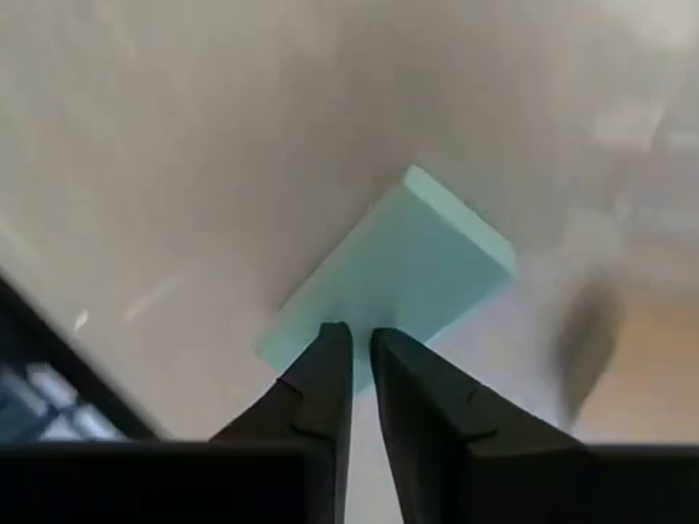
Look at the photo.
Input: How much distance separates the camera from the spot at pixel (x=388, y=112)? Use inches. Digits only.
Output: 3.7
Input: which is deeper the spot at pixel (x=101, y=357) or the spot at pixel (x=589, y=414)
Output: spot at pixel (x=101, y=357)
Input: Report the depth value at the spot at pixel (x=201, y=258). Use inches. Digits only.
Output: 4.9
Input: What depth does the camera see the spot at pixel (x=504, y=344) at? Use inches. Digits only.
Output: 4.6
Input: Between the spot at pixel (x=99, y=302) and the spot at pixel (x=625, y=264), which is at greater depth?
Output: spot at pixel (x=99, y=302)
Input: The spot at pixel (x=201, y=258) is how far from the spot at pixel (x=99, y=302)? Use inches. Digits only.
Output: 1.7
